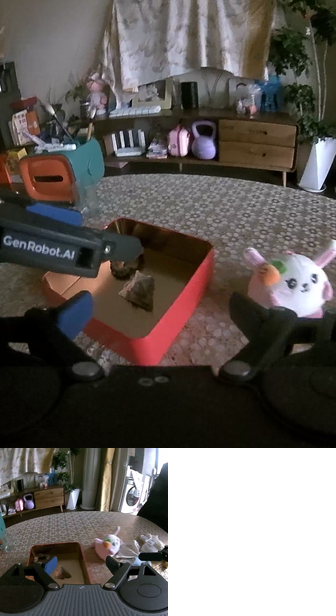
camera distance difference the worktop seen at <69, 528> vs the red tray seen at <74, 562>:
17.9 centimetres
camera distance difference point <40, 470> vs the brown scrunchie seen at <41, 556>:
97.4 centimetres
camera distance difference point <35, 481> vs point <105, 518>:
78.8 centimetres
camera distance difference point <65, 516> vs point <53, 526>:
10.5 centimetres
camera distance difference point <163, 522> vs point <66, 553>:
28.8 centimetres
